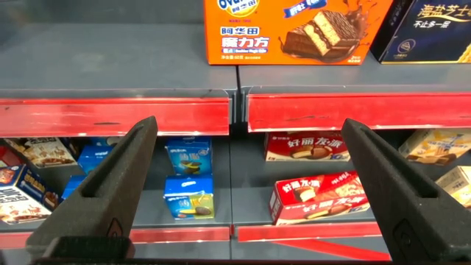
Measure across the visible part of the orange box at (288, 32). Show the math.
Actual span ~ 17.1 cm
Endpoints: (206, 32), (376, 32)
Span in the image = 376 - 206 = 170 px
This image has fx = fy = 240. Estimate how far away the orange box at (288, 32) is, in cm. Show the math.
Distance = focal length * actual span / span in the image = 240 * 17.1 / 170 = 24.1 cm
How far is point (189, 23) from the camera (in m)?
0.331
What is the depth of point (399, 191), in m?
0.080
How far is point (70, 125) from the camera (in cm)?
24.5
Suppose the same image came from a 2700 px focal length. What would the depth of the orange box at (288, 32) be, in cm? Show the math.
Distance = focal length * actual span / span in the image = 2700 * 17.1 / 170 = 271.6 cm
